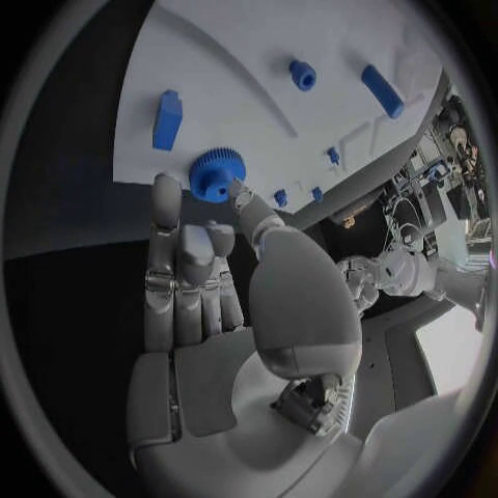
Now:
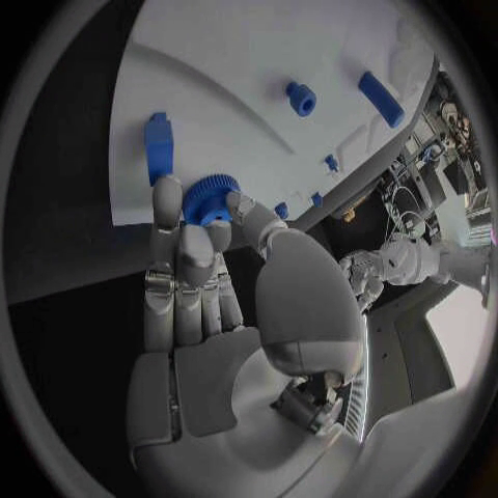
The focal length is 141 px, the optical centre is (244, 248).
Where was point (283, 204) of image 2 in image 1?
[283, 192]
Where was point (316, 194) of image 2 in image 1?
[317, 188]
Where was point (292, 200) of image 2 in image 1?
[292, 189]
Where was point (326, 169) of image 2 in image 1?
[328, 161]
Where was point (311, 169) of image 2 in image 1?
[313, 158]
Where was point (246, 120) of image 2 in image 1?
[251, 93]
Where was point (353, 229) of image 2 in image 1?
[351, 237]
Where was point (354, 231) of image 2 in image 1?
[352, 239]
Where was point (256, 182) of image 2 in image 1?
[258, 160]
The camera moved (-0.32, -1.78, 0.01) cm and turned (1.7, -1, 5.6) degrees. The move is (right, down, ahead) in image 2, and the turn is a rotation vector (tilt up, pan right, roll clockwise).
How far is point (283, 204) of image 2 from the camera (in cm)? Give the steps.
In image 1: (283, 192)
Lens distortion: too large to triangulate
Depth: about 22.7 cm
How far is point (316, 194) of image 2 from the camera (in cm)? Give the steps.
In image 1: (317, 188)
Lens distortion: too large to triangulate
Depth: about 26.6 cm
